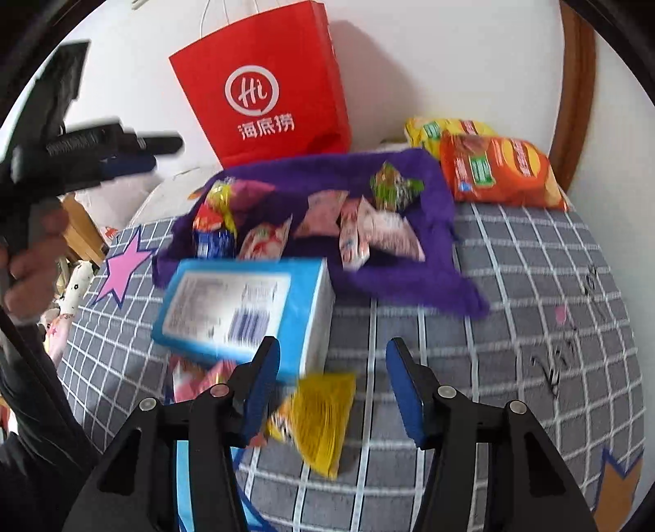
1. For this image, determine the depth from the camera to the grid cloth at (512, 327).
Around 18.0 cm.
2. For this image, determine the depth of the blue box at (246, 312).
Around 17.4 cm.
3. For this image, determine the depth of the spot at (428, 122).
Around 32.1 cm.
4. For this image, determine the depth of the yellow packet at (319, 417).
Around 13.4 cm.
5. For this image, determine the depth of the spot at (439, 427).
Around 6.5 cm.
